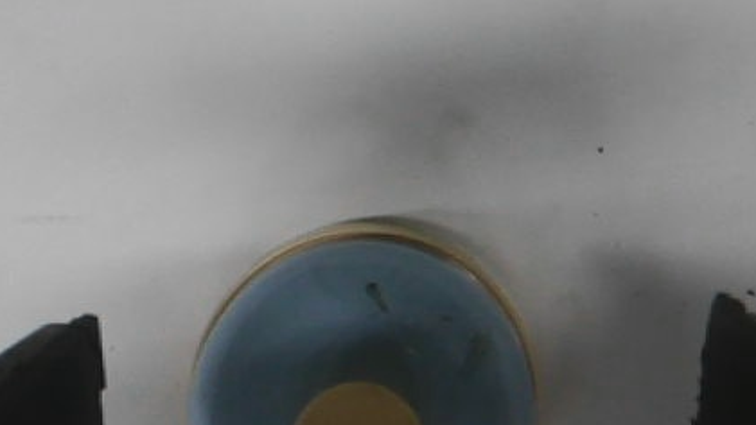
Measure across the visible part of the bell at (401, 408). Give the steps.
True size ≈ 5.6 cm
Endpoints: (191, 408), (532, 408)
Size in pixels = 532 - 191 = 341 px
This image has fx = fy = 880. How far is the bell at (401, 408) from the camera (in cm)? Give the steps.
Distance from the camera = focal length * true size / size in pixels = 880 * 5.6 / 341 = 14.5 cm
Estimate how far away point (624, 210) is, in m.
0.176
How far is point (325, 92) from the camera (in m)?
0.177
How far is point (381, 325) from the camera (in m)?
0.140
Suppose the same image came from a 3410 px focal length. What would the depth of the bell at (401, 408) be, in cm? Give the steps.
Distance from the camera = focal length * true size / size in pixels = 3410 * 5.6 / 341 = 56.0 cm
